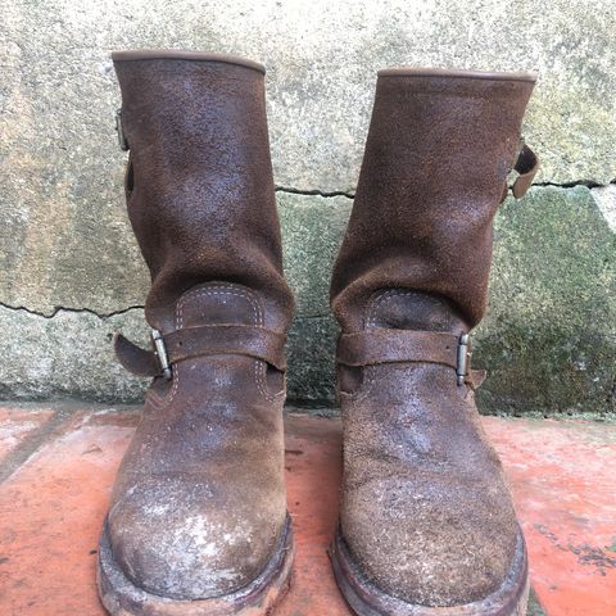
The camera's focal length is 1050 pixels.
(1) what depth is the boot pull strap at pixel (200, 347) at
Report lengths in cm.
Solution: Its depth is about 72.9 centimeters.
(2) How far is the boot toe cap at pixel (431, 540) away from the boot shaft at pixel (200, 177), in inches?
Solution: About 11.2 inches apart.
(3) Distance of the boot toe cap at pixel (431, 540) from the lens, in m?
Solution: That's 0.638 meters.
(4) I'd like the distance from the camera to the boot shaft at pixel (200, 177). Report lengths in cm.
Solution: Somewhere near 71.8 centimeters.
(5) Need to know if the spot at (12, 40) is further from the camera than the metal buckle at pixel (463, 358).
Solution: yes
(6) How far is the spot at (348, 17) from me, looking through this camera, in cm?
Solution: I'd estimate 90.4 centimeters.
